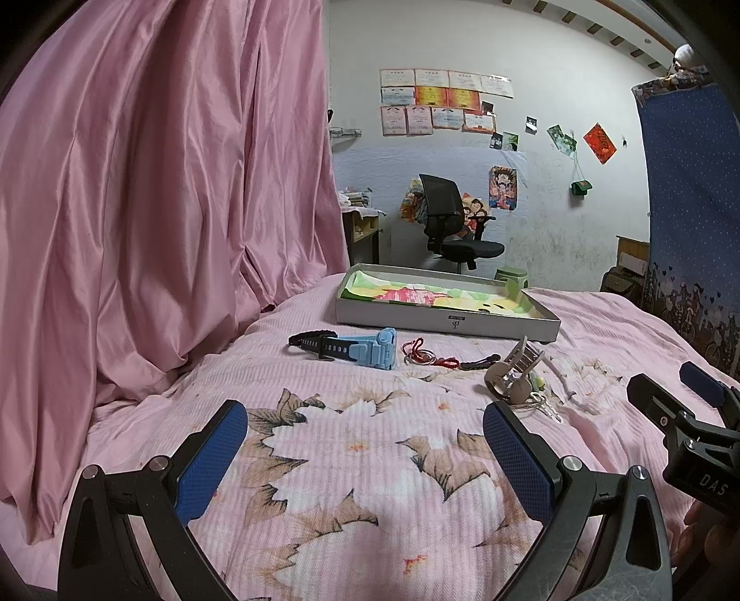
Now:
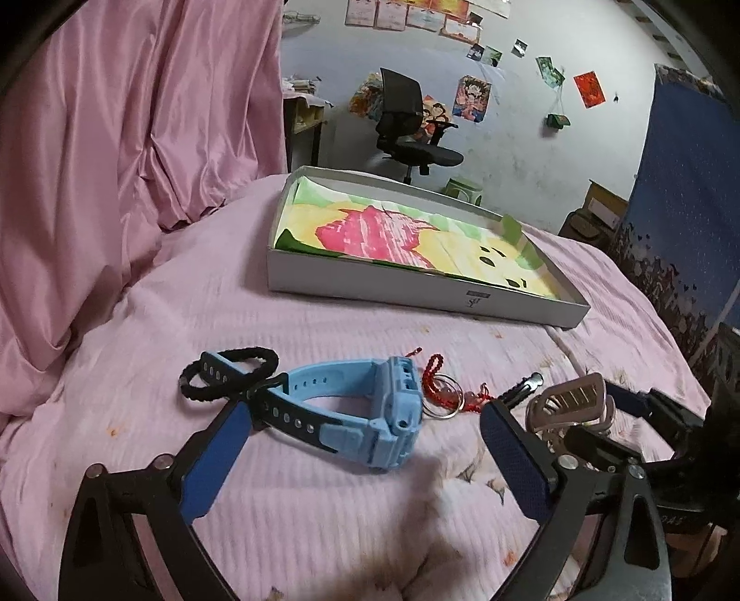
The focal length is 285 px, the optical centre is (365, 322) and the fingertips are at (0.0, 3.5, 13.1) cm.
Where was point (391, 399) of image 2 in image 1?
[379, 333]
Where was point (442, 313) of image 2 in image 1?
[437, 333]
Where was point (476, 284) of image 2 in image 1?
[453, 311]
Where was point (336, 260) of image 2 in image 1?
[370, 302]
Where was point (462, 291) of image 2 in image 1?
[445, 317]
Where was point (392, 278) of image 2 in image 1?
[401, 311]
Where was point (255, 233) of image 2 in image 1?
[328, 301]
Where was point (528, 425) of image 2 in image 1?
[486, 379]
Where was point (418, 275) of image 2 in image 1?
[416, 308]
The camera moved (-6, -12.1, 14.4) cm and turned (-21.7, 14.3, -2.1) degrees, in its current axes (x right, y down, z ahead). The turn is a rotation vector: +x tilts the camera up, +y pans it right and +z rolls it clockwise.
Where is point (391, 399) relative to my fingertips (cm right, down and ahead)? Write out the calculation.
In image 1: (379, 333)
Lens distortion: small
With the camera's turn undone = (379, 333) rotated by (21.7, -14.3, 2.1) degrees = (307, 219)
Disparity in y = 219 - 399 = -180 px
Pixels from centre = 219 - 322 = -103 px
Depth = (focal length · move down - pixels from centre · move ahead) / disparity = (285 · (-12.1) - (-103) · 14.4) / (-180) = (-3448.5 - (-1483.2)) / (-180) = -1965.3 / (-180) = 10.9 cm
Right of the camera = (x - centre x) · depth / focal length = (391 - 365) · 10.9 / 285 = 1.0 cm
Down from the camera = (y - centre y) · depth / focal length = (399 - 322) · 10.9 / 285 = 2.9 cm
Offset = (right, down, depth) - fingertips = (1.0, 2.9, 10.9) - (0.0, 3.5, 13.1) = (1.0, -0.6, -2.2) cm
Between the fingers? maybe
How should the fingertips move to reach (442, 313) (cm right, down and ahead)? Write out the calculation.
In image 1: (437, 333)
Lens distortion: small
With the camera's turn undone = (437, 333) rotated by (21.7, -14.3, 2.1) degrees = (367, 223)
Disparity in y = 223 - 313 = -90 px
Pixels from centre = 223 - 322 = -99 px
Depth = (focal length · move down - pixels from centre · move ahead) / disparity = (285 · (-12.1) - (-99) · 14.4) / (-90) = (-3448.5 - (-1425.6)) / (-90) = -2022.9 / (-90) = 22.5 cm
Right of the camera = (x - centre x) · depth / focal length = (442 - 365) · 22.5 / 285 = 6.1 cm
Down from the camera = (y - centre y) · depth / focal length = (313 - 322) · 22.5 / 285 = -0.7 cm
Offset = (right, down, depth) - fingertips = (6.1, -0.7, 22.5) - (0.0, 3.5, 13.1) = (6.1, -4.2, 9.4) cm
Between the fingers? no
